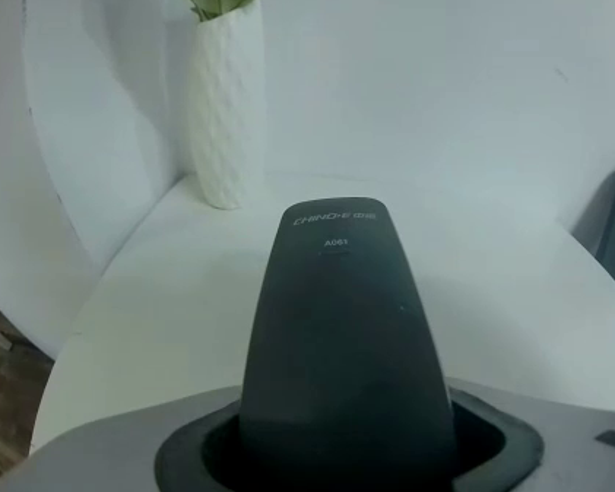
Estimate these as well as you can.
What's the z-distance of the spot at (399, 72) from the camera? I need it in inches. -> 9.2 inches.
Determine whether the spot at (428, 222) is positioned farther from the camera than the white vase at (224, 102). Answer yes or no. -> Yes.
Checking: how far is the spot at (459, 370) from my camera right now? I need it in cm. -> Somewhere near 11.4 centimeters.
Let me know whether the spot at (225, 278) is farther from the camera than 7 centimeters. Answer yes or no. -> Yes.
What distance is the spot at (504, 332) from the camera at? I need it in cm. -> About 13.4 centimeters.
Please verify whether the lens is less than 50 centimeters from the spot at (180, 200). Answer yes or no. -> Yes.
